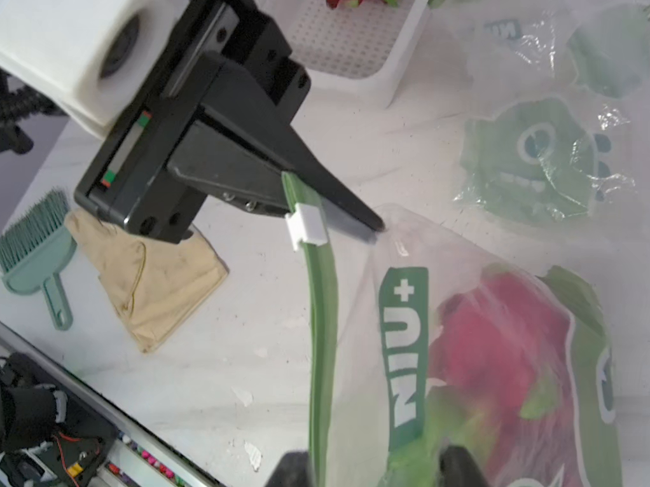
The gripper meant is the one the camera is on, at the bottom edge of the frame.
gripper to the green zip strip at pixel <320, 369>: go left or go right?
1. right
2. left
2.

